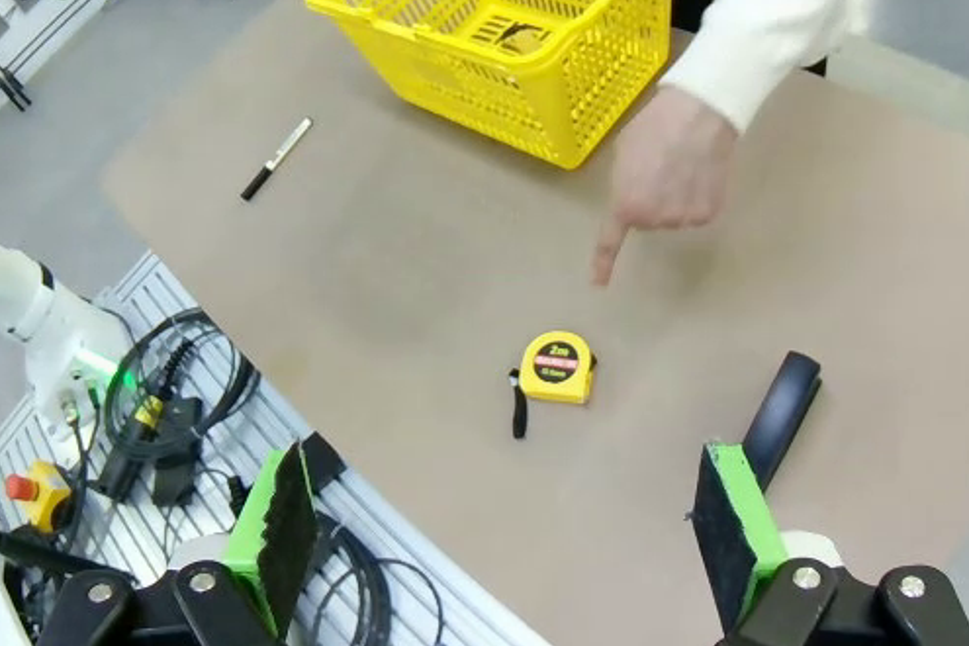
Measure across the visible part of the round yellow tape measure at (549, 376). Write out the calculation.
Real size ≈ 7.2 cm
Edges: (516, 394), (592, 354)
Size in pixels = √((592 - 516)² + (394 - 354)²) = 86 px
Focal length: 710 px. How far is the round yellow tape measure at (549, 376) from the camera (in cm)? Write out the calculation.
Depth = focal length · real size / size in pixels = 710 · 7.2 / 86 = 59.4 cm
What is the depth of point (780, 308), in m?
0.571
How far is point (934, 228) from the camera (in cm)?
55.8
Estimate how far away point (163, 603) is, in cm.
8.8
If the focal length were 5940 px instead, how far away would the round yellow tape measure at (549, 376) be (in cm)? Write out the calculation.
Depth = focal length · real size / size in pixels = 5940 · 7.2 / 86 = 497.3 cm
